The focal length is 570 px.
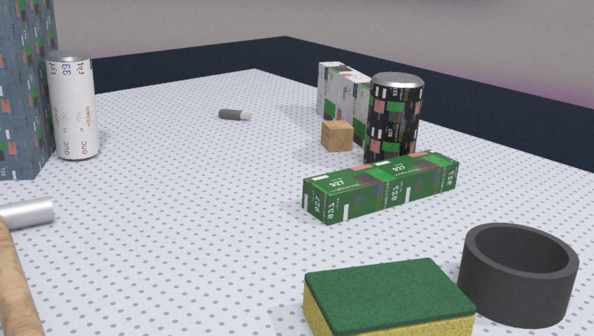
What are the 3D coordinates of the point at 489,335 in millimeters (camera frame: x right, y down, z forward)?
(152, 132, 451)

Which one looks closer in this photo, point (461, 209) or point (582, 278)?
point (582, 278)

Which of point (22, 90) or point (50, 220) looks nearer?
point (50, 220)

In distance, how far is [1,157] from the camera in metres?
0.658

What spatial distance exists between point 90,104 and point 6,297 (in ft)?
1.108

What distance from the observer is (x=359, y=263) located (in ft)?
1.769

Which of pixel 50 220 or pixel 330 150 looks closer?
pixel 50 220

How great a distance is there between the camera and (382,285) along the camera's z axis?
1.450 feet

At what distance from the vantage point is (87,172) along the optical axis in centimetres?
70.1

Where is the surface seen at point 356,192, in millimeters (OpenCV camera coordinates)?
(64, 26, 610)

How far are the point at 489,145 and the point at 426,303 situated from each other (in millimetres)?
497

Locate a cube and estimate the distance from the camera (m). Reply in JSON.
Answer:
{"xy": [337, 136], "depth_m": 0.794}

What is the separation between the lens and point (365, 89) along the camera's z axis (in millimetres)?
796

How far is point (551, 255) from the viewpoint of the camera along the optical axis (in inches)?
19.80

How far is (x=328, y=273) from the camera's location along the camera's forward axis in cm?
45.5

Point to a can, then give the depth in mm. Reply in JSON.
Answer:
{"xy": [392, 115], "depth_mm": 700}

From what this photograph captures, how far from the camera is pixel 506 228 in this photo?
520 millimetres

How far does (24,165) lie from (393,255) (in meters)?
0.434

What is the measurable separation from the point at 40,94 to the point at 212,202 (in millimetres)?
261
